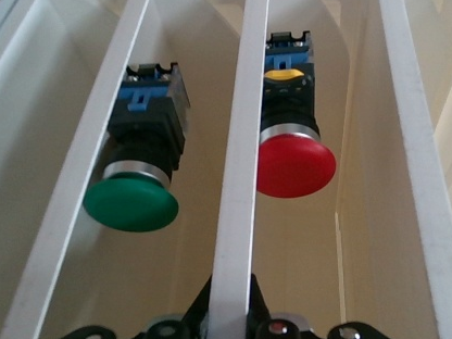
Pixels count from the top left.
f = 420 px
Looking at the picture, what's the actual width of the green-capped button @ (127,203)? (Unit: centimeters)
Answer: 3.6 centimeters
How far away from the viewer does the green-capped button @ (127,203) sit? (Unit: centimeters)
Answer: 16.7 centimeters
